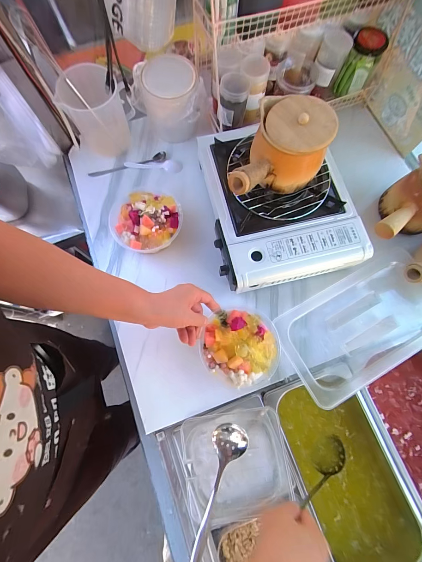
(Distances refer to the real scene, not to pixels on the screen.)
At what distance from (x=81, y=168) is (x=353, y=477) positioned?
0.851 m

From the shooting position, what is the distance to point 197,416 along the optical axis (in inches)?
18.53

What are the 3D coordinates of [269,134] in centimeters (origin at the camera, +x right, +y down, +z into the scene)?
(8.8, -22.0, 39.1)

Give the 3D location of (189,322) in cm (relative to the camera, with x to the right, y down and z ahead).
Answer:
(-3.5, 6.6, 41.1)

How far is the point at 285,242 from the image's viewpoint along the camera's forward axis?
473 mm

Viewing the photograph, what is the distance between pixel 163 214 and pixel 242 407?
15.64 inches

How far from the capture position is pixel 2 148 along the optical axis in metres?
0.457

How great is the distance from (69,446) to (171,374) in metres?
0.190

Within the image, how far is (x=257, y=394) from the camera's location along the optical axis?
482mm

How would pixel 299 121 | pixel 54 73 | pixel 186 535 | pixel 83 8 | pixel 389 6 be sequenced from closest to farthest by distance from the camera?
pixel 299 121 → pixel 186 535 → pixel 54 73 → pixel 389 6 → pixel 83 8

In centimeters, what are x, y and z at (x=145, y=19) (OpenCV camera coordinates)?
(-9.9, -39.6, 39.3)

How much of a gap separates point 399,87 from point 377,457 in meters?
0.802

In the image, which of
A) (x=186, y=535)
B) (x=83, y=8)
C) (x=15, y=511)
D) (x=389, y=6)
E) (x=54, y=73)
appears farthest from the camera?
(x=83, y=8)

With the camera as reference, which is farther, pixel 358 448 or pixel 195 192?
pixel 195 192

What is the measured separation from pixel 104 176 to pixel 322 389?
639 mm

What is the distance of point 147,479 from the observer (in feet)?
3.955

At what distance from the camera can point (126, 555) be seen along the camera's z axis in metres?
1.153

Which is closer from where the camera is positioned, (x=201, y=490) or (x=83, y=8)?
(x=201, y=490)

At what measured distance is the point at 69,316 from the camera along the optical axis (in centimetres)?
134.9

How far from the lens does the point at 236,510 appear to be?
43.0 centimetres

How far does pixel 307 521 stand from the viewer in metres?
0.334

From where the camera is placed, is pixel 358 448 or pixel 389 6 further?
pixel 389 6

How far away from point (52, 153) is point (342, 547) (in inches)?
37.54
